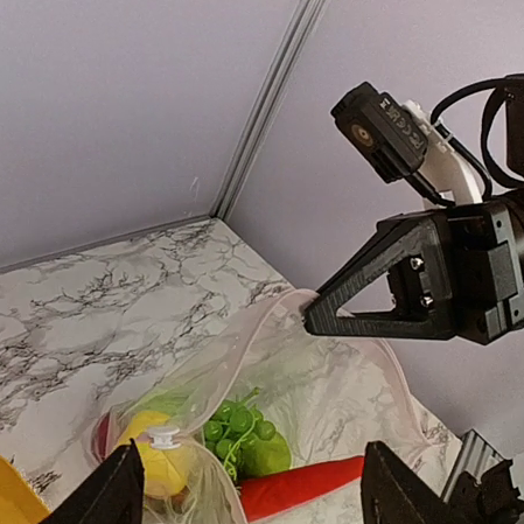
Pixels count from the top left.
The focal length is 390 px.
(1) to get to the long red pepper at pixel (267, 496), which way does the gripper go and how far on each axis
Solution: right by 1.6 cm, down by 21.6 cm, forward by 12.0 cm
